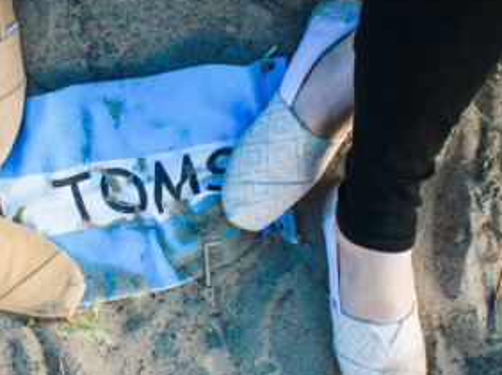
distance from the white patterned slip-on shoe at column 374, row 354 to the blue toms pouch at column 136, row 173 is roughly twelve inches
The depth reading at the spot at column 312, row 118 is thirty inches.
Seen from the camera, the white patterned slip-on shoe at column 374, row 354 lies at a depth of thirty inches.
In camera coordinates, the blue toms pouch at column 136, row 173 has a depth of thirty-three inches.
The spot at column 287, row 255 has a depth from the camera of thirty-three inches.
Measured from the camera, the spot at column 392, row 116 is twenty-three inches away.
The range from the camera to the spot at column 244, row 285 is thirty-three inches.
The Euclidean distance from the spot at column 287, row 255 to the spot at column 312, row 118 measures six inches.
